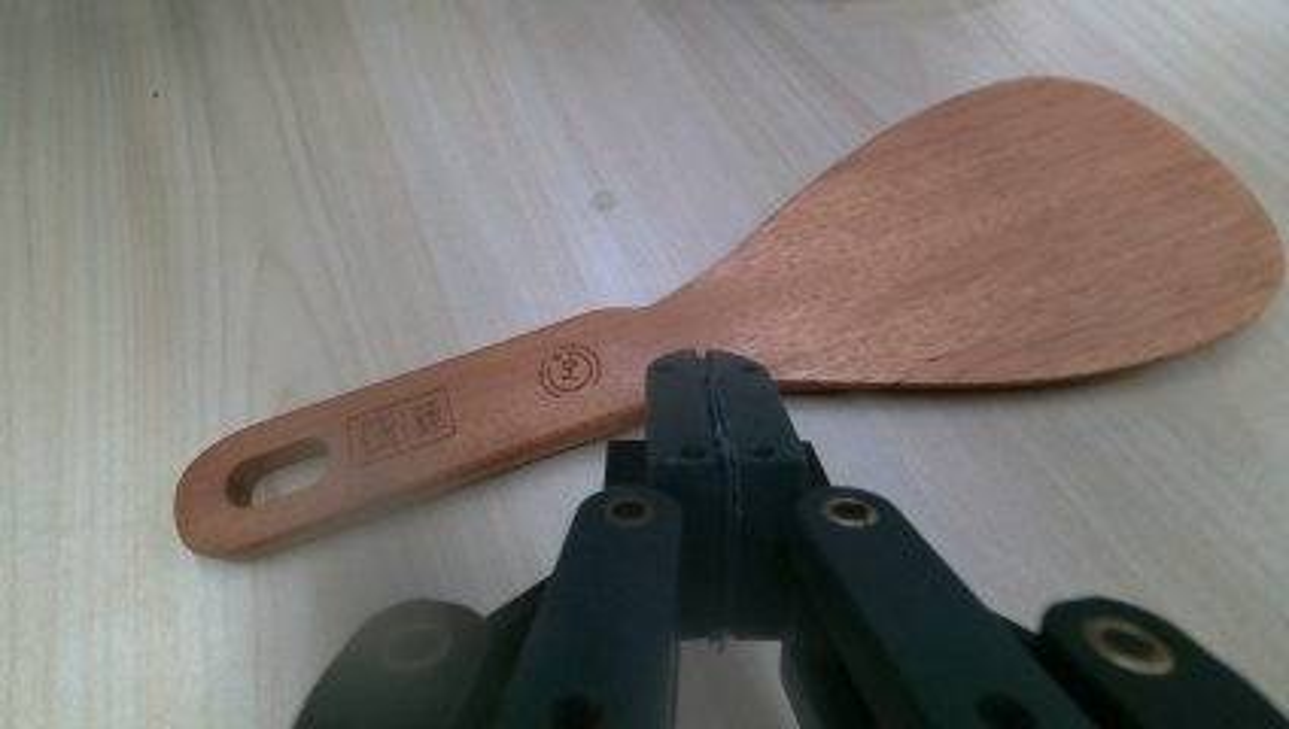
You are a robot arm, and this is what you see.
1. How far is the handle at (539, 393) located from the wooden spatula at (1032, 247)?
0.105 metres.
2. How long is the handle physically?
0.095 metres.
